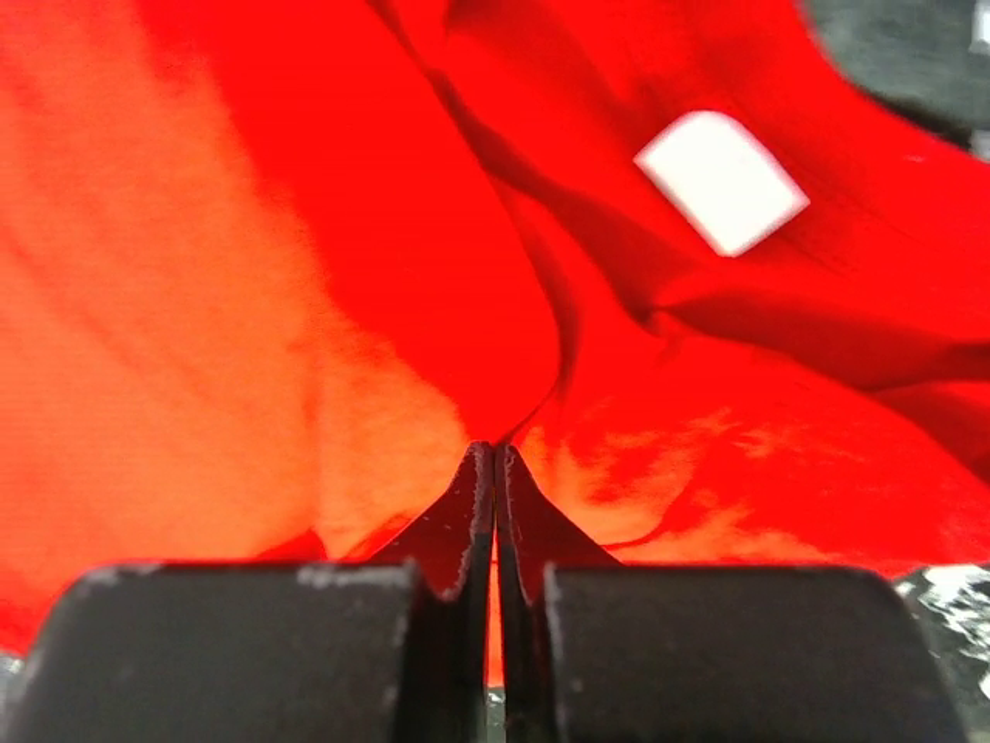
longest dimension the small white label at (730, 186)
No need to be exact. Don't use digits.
twenty-seven millimetres
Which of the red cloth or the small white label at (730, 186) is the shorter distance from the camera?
the small white label
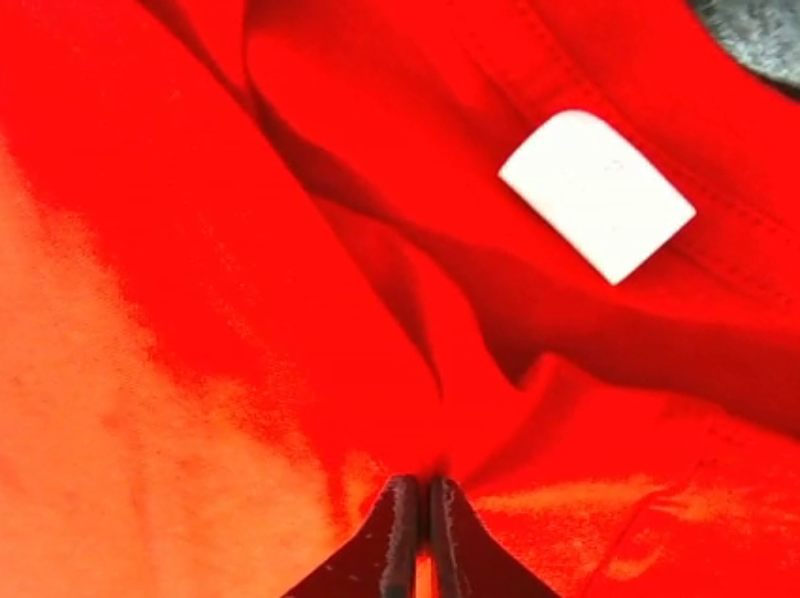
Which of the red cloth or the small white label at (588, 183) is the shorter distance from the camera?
the small white label
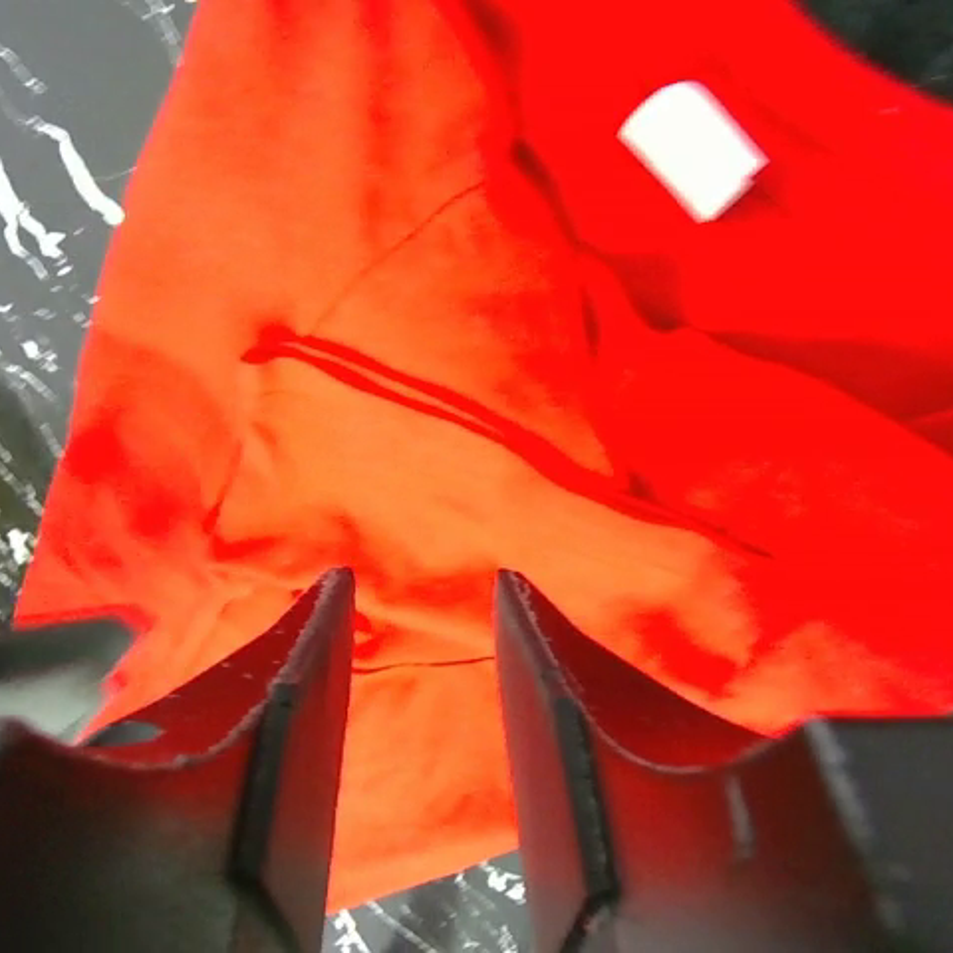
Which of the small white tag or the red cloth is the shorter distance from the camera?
the small white tag
